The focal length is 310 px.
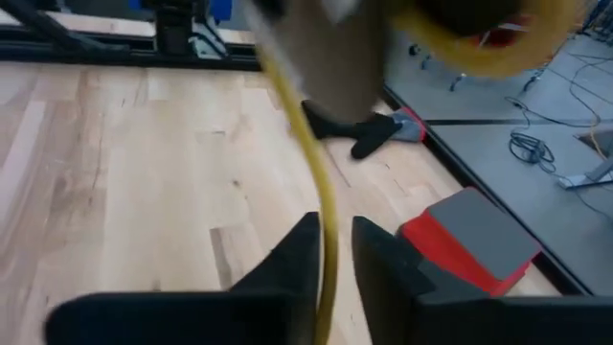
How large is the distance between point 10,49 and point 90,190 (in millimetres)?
280

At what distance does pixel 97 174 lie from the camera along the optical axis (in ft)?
1.051

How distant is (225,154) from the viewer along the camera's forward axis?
0.387 m

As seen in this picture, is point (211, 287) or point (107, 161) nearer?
point (211, 287)

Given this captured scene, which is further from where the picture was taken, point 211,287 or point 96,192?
point 96,192

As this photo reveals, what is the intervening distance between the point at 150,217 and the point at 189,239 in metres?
0.045

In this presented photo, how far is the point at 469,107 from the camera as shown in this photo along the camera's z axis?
258.5 cm

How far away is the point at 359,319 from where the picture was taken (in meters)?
0.274

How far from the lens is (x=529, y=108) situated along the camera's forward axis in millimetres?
2858

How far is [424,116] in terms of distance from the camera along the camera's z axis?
7.477 feet

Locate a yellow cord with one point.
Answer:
(329, 251)

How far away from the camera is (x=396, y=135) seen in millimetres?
499

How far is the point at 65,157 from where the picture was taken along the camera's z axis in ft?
1.069

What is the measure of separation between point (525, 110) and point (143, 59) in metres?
3.282

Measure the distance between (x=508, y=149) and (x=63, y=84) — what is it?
251.4 centimetres

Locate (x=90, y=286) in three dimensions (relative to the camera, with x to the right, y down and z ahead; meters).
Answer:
(-0.172, 0.089, 0.243)

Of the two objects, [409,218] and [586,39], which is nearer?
[409,218]

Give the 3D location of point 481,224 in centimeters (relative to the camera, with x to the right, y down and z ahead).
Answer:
(18.0, 5.3, 32.0)
